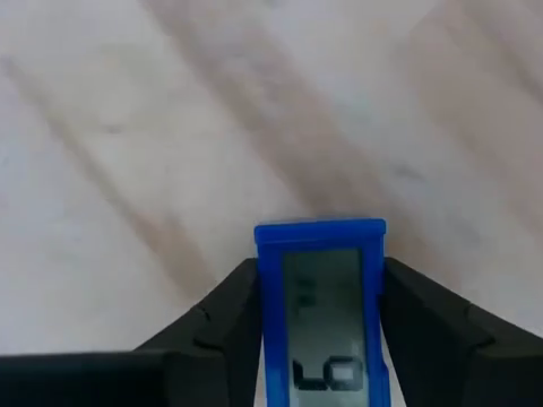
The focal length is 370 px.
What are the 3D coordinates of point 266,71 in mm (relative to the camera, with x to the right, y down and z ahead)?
(-1, -38, 106)

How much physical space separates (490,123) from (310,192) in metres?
0.05

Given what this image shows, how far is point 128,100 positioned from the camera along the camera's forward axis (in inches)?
4.41

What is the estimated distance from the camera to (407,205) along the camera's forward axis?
10.2 centimetres

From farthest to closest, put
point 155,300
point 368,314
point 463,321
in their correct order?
point 155,300
point 368,314
point 463,321

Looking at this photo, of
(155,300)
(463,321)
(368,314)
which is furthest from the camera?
(155,300)

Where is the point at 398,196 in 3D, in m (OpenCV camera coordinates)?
(0.036, -0.002, 0.103)

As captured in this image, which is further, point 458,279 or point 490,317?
point 458,279

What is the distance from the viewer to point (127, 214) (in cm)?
11.4

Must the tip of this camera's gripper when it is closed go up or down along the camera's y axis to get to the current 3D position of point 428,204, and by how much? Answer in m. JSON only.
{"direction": "up", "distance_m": 0.020}

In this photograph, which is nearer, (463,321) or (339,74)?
(463,321)

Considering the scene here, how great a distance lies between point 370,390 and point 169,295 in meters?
0.07

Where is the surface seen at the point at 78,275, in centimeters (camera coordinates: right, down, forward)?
(-6.2, 2.3, 11.8)

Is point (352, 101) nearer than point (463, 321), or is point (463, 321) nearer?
point (463, 321)

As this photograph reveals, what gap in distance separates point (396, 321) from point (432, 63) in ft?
0.23

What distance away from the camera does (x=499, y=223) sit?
0.10m

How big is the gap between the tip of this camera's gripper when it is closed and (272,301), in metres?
0.02

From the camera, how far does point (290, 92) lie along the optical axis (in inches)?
4.13

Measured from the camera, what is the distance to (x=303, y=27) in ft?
0.34

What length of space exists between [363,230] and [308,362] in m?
0.04

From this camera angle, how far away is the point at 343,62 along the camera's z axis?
0.10 metres

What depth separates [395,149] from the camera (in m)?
0.10

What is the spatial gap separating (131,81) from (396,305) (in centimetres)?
9.7

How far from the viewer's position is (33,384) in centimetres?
3.6

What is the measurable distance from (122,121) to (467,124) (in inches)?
3.94

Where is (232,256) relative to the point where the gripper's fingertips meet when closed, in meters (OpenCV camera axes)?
(-0.025, -0.004, 0.002)

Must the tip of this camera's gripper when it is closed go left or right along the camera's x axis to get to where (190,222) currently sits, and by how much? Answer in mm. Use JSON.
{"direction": "left", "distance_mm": 38}
